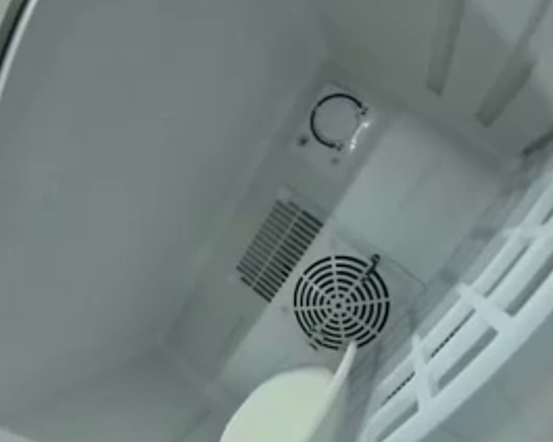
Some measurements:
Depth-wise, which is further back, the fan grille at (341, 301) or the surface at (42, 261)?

The fan grille at (341, 301).

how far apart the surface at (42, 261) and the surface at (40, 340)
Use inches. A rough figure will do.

3 inches.

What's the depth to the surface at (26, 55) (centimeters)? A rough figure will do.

10 centimeters.

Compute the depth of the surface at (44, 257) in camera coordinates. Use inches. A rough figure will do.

6 inches.

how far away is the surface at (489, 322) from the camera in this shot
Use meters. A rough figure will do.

0.09 meters.

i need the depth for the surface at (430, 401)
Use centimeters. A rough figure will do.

8 centimeters.

